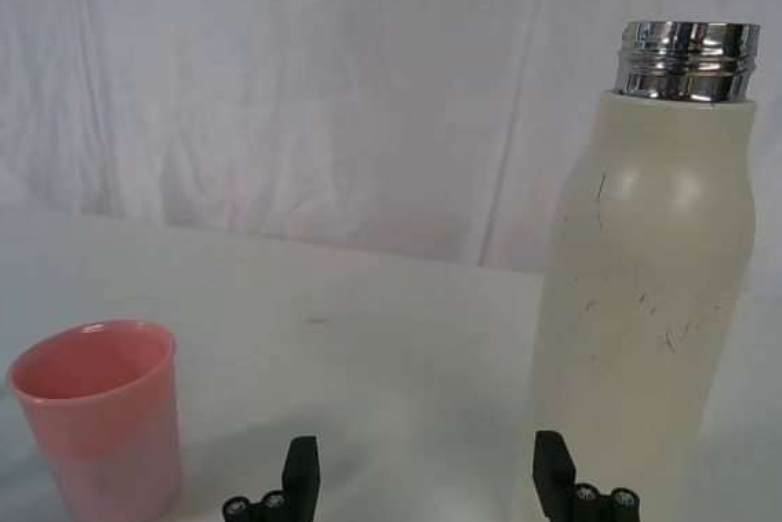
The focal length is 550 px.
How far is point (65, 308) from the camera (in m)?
0.46
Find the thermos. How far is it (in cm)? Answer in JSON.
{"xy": [646, 336], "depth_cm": 17.9}
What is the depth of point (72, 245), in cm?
59.7
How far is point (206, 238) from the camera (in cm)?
63.0
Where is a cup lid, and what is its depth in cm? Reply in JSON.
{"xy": [687, 62], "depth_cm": 16.2}
